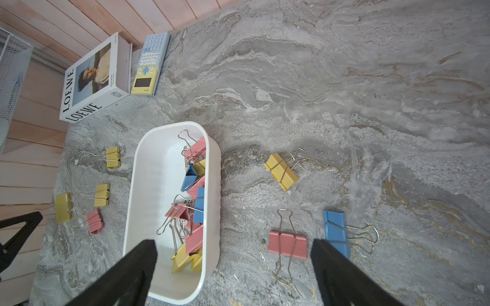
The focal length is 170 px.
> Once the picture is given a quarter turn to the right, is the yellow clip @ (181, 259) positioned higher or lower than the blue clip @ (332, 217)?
Higher.
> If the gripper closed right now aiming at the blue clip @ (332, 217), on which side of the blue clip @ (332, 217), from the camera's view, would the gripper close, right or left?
Left.
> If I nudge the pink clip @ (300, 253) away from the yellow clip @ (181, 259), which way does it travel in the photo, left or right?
Right.
